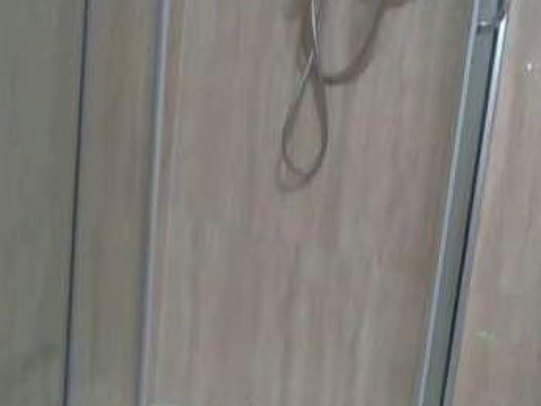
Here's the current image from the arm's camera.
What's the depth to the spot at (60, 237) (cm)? 72.8cm
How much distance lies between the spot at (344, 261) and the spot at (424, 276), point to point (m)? 0.216m
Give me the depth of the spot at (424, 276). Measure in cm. 128.4cm
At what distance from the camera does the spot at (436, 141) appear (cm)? 125.3cm
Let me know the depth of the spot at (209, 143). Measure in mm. 1484mm
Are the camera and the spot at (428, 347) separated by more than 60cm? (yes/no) Yes
